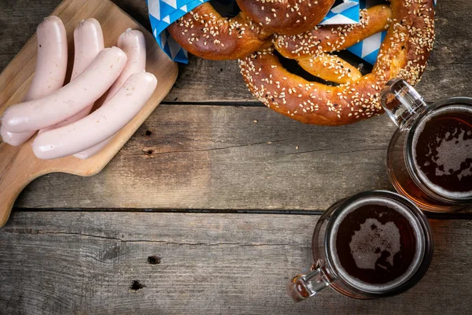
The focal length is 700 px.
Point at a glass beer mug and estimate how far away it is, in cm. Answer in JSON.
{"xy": [367, 247], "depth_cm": 62.7}
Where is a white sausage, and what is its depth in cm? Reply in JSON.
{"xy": [130, 68], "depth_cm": 66.2}
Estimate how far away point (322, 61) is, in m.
0.653
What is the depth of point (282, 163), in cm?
70.3
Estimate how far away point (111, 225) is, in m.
0.717
